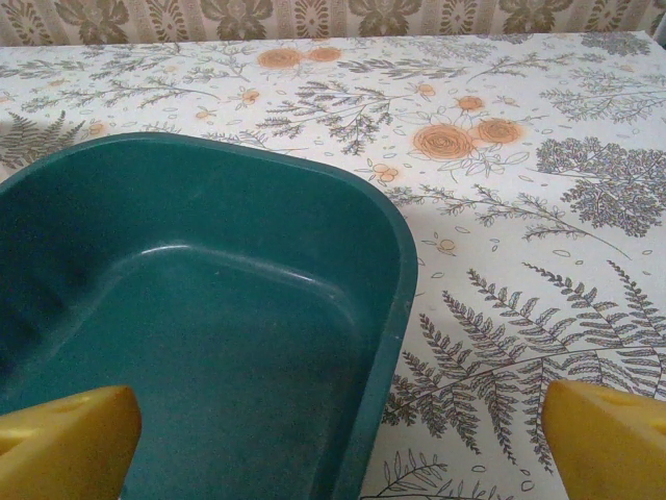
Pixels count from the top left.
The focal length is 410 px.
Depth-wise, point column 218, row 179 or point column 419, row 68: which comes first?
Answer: point column 218, row 179
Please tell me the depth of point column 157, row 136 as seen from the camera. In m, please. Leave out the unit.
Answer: 0.175
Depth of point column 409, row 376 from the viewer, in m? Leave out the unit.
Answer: 0.171
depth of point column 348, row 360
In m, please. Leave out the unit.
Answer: 0.170
